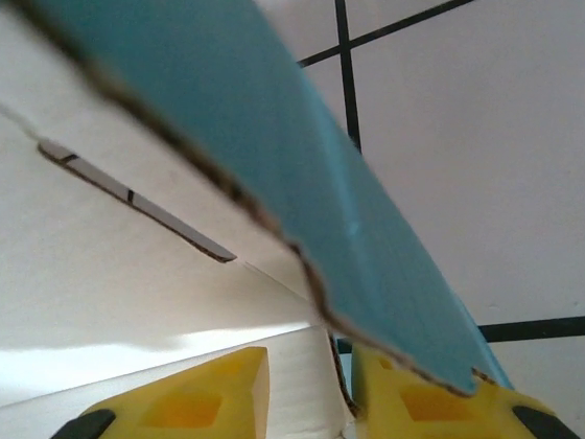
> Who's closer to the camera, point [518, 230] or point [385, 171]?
Point [518, 230].
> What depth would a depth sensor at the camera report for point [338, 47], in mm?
145mm.
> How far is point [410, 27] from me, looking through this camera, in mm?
133mm.
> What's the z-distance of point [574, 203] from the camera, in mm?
94mm.
